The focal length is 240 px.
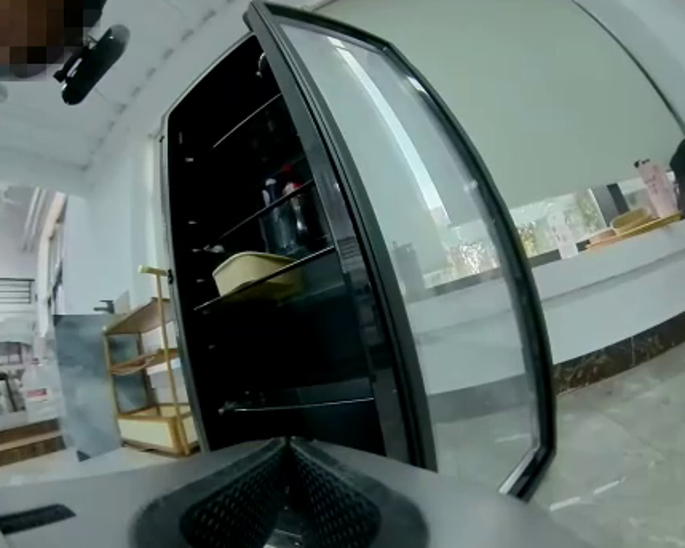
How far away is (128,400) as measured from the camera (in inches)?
35.93

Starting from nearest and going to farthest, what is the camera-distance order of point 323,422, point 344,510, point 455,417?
point 344,510
point 323,422
point 455,417

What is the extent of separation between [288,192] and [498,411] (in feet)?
2.281

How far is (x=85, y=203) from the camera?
1.815 m

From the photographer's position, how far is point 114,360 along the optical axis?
0.918 meters

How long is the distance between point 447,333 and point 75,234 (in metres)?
3.694

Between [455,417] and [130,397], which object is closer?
[455,417]

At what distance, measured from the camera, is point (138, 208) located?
4.742 ft

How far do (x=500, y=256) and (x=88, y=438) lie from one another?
1.809 m

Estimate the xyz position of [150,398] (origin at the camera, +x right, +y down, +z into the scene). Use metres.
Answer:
(-1.153, 0.741, 1.040)

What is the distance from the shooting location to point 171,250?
0.401m

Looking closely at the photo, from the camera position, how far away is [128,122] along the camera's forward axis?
161.3 cm

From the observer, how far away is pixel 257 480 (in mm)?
66

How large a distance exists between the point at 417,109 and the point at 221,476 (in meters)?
0.664

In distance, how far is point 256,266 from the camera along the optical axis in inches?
14.29

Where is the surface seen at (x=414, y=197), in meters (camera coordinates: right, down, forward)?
(0.149, -0.158, 0.500)

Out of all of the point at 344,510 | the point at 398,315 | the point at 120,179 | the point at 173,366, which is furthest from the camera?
the point at 120,179

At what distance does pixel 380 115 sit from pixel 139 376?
1686 millimetres

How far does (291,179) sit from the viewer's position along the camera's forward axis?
645 mm

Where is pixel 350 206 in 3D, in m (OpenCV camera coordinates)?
(0.008, -0.062, 0.225)

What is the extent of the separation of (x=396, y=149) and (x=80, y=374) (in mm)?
1660

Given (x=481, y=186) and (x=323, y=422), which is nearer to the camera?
(x=323, y=422)
